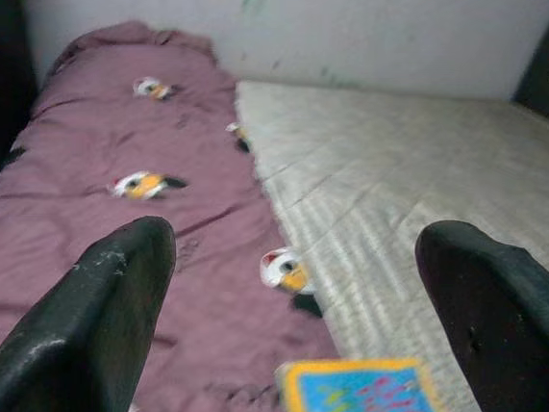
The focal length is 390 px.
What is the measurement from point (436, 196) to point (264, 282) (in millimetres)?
520

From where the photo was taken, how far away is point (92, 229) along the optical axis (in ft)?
1.948

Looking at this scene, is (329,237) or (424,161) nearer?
(329,237)

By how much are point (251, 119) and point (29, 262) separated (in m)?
0.713

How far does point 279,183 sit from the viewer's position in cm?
83.5

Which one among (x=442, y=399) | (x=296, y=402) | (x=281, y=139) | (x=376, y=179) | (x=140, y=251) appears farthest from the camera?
(x=281, y=139)

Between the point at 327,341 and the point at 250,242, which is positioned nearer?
the point at 327,341

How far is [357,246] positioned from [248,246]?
0.203 meters

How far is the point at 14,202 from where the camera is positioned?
0.639m

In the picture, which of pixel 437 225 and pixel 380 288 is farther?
pixel 380 288

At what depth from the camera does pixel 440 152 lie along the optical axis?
111.8 centimetres

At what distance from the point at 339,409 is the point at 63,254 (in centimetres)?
41.3

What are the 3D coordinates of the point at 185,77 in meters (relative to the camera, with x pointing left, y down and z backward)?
(0.260, -0.374, -1.147)

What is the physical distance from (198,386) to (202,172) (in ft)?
1.590

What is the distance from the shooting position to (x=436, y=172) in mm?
998

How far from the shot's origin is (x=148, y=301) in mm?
85

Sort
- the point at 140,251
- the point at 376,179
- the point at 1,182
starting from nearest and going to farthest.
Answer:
the point at 140,251
the point at 1,182
the point at 376,179

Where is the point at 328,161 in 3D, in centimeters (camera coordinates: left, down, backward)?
(-13.2, -10.8, -95.8)

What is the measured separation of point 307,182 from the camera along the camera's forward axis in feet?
2.809

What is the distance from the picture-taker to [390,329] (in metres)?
0.544

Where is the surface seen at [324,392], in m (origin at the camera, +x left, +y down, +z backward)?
(-0.053, 0.197, -0.410)

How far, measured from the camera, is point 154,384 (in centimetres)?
37.1

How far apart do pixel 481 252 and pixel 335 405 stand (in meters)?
0.385
